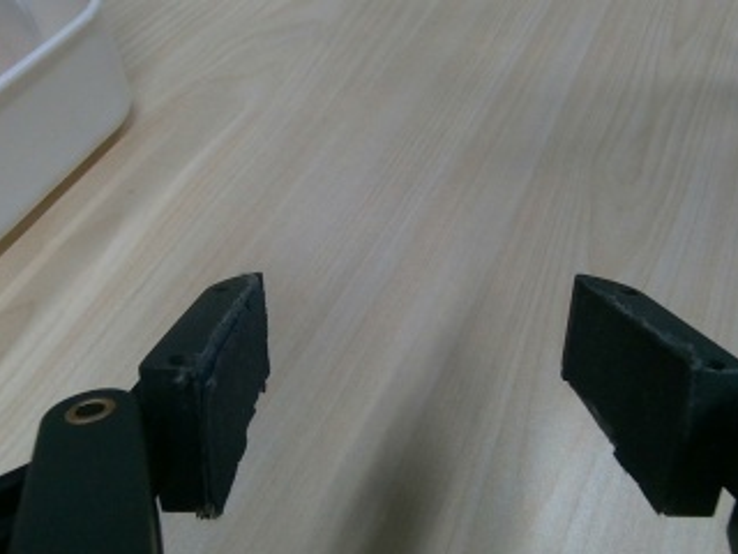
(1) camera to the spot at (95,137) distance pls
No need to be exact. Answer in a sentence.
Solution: The range from the camera to the spot at (95,137) is 19 centimetres.
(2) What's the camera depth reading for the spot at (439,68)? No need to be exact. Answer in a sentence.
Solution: The distance from the camera to the spot at (439,68) is 23 centimetres.
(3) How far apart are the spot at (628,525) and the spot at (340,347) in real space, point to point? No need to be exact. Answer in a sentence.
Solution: The vector from the spot at (628,525) to the spot at (340,347) has a length of 10 centimetres.
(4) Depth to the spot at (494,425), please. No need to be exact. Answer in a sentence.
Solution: Looking through the camera, the spot at (494,425) is about 15 centimetres away.
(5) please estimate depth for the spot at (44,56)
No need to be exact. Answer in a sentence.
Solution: The spot at (44,56) sits 15 centimetres from the camera.
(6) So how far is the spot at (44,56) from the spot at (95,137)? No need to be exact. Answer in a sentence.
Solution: Going straight from the spot at (44,56) to the spot at (95,137) covers 4 centimetres.
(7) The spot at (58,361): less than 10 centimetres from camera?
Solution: No
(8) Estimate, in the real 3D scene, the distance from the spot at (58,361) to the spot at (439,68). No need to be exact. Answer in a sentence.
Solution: The direct distance between the spot at (58,361) and the spot at (439,68) works out to 20 centimetres.
